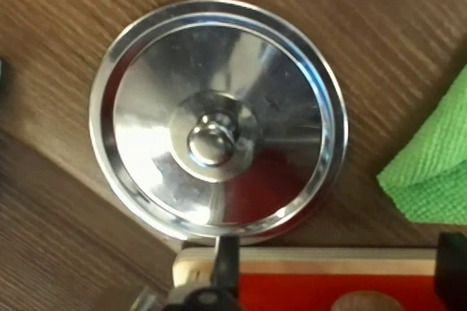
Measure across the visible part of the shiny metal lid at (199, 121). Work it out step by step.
Physical span ≈ 10.0 cm
Edges: (88, 121), (348, 121)
Span in pixels = 348 - 88 = 260 px
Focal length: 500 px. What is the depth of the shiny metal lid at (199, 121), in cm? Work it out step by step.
Distance = focal length × physical span / span in pixels = 500 × 10.0 / 260 = 19.2 cm
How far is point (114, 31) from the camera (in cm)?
18.2
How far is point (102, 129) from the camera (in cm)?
19.8
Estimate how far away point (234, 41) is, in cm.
17.7
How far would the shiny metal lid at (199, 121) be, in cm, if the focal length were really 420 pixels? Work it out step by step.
Distance = focal length × physical span / span in pixels = 420 × 10.0 / 260 = 16.2 cm
